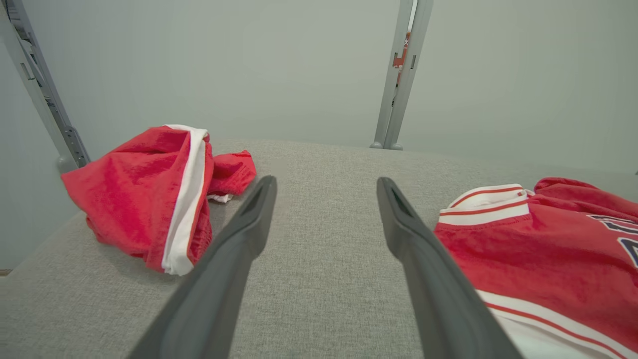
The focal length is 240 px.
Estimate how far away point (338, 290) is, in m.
0.202
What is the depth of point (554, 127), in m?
0.726
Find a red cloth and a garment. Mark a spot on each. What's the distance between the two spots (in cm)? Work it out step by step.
Red cloth: at (139, 194), depth ≈ 21.3 cm
Garment: at (538, 249), depth ≈ 19.3 cm
Difference in the image plane ≈ 34.4 cm
Depth difference = 21.3 − 19.3 = 2.0 cm
Total distance = √(difference in the image plane² + depth difference²) = √(34.4² + 2.0²) = 34.5 cm
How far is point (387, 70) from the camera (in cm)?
66.0
